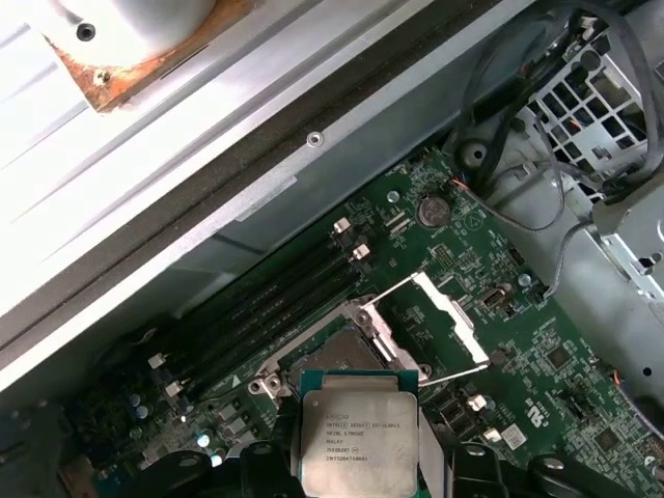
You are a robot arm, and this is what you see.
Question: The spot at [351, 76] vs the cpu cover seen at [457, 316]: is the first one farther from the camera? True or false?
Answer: false

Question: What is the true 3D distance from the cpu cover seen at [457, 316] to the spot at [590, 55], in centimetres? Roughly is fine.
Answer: 15 centimetres

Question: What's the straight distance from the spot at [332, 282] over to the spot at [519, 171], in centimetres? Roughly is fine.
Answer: 15 centimetres

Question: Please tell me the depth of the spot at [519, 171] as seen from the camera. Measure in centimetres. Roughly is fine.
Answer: 28 centimetres

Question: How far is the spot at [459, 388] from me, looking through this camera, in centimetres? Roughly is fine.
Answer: 25 centimetres

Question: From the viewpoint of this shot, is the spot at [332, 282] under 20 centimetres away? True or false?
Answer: false

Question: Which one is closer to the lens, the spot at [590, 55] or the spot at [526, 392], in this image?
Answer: the spot at [590, 55]

